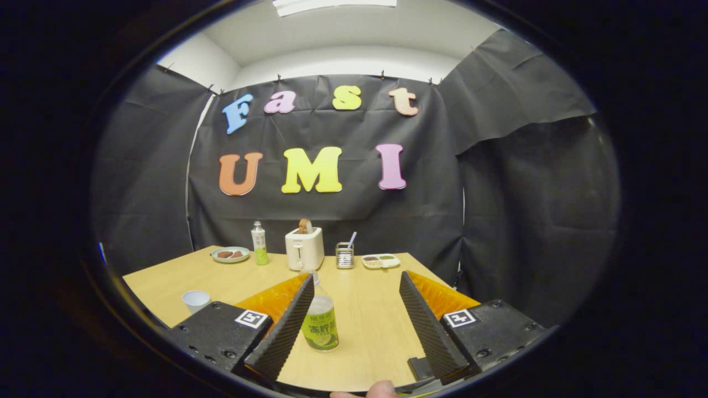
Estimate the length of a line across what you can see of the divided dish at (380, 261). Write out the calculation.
Physical span ≈ 15.6 cm
Edges: (362, 262), (399, 260)
Span in the image = √((399 − 362)² + (262 − 260)²) = 37 px
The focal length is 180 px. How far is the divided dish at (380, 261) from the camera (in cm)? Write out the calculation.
Distance = focal length × physical span / span in the image = 180 × 15.6 / 37 = 75.9 cm
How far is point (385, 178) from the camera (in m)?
0.955
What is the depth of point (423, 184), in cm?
95.5
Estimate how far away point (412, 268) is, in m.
0.663
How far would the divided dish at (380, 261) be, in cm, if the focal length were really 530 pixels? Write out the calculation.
Distance = focal length × physical span / span in the image = 530 × 15.6 / 37 = 223.5 cm
